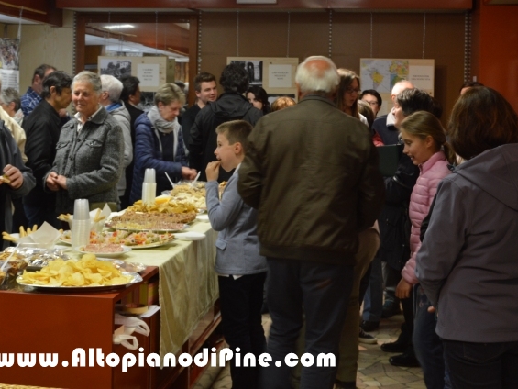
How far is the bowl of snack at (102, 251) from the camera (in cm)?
361.5
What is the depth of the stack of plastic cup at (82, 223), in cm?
372.7
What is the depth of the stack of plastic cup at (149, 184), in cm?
502.0
